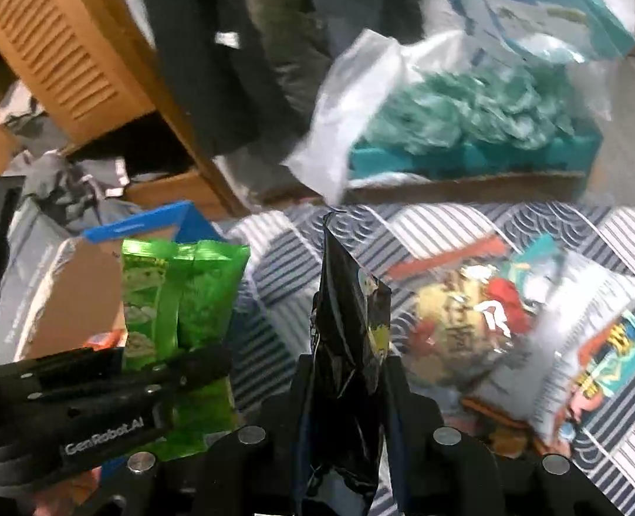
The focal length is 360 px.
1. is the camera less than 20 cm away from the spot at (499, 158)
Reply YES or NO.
NO
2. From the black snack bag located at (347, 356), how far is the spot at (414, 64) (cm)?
about 49.3 cm
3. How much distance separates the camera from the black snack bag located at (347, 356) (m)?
about 0.110 m
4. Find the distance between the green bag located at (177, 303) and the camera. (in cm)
about 18.5 cm
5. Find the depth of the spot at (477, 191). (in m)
about 0.454 m
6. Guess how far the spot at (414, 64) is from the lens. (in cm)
about 46.6 cm
